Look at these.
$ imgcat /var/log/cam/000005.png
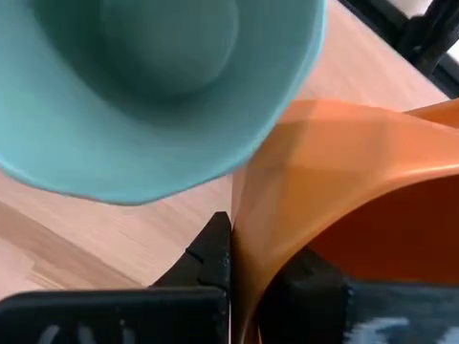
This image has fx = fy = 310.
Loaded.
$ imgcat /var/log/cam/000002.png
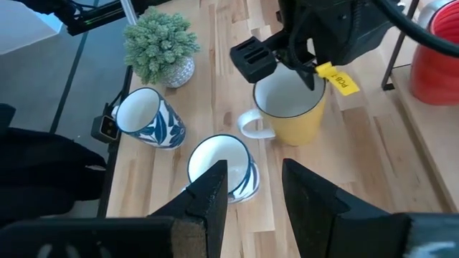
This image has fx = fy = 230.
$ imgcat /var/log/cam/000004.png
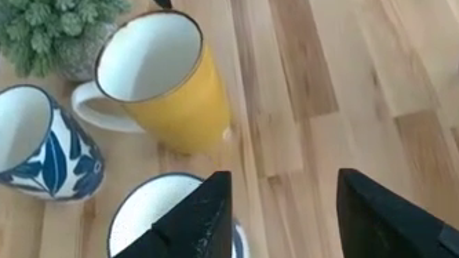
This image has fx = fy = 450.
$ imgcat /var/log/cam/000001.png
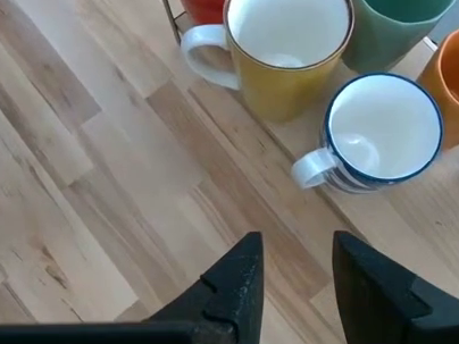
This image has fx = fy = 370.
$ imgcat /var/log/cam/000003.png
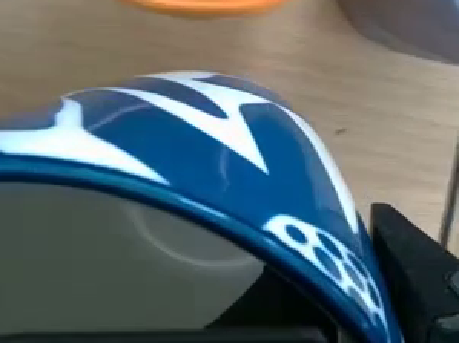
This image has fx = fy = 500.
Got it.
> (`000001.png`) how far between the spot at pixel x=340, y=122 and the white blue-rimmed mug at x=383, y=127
38 millimeters
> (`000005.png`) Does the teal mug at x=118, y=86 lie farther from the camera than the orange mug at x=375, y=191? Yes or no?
yes
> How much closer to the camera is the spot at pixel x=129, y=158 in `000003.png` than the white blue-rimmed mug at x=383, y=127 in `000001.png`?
249 millimeters
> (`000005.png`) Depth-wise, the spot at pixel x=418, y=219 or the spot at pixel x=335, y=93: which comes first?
the spot at pixel x=418, y=219
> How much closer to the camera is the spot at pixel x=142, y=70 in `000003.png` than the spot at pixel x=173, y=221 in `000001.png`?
192 millimeters
